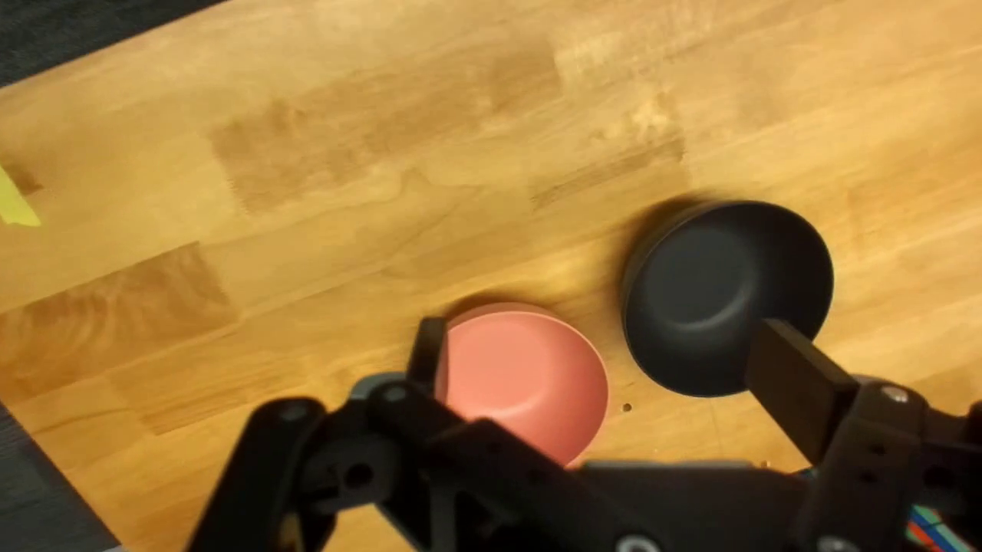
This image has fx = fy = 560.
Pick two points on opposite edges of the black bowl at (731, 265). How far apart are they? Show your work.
Physical span ~ 17.6 cm
Edge pixels: (634, 358), (810, 225)
Span in the image = sqrt((810 - 634)**2 + (358 - 225)**2) = 221 px
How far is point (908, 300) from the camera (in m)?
0.547
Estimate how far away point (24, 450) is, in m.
1.391
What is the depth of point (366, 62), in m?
0.426
